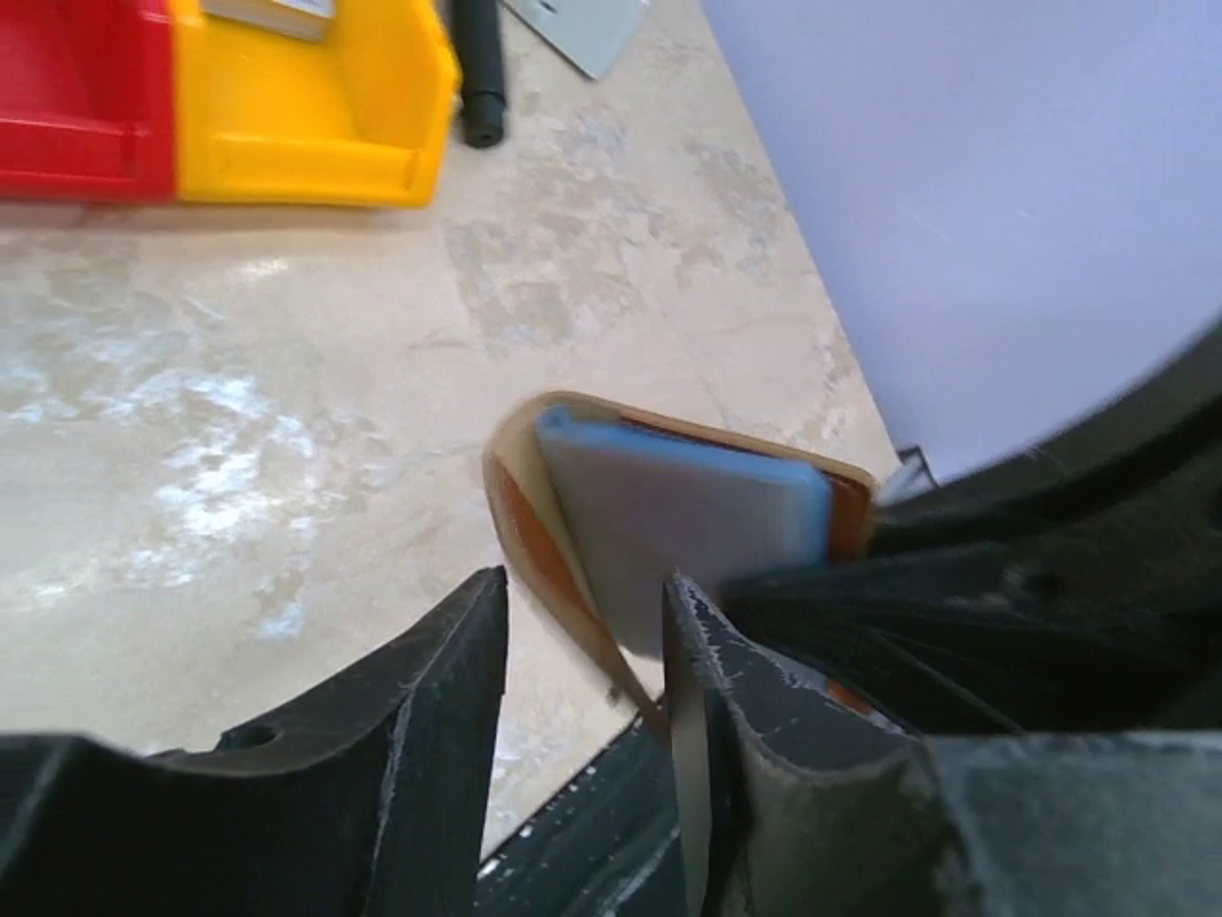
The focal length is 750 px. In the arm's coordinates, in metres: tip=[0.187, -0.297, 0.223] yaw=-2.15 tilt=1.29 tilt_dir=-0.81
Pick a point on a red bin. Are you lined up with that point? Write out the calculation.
Red bin: pixel (86, 65)
Where the gripper would land if lowered straight down: (269, 667)
Error right in the image ≈ -0.114 m
Error up in the image ≈ 0.223 m
Image right, in the arm's axes = (cos(yaw), sin(yaw)) = (cos(-2.15), sin(-2.15)) = (-0.547, -0.837)
Image up, in the arm's axes = (-sin(yaw), cos(yaw)) = (0.837, -0.547)
Move = error right × image right + error up × image up = -0.114 × (-0.547, -0.837) + 0.223 × (0.837, -0.547) = (0.249, -0.027) m
Target = tip + move = (0.187, -0.297) + (0.249, -0.027) = (0.436, -0.324) m
Distance to move = √(0.249² + (-0.027)²) = 0.250 m
Lined up (within 0.02 m)? 0.250 ≥ 0.02, so no
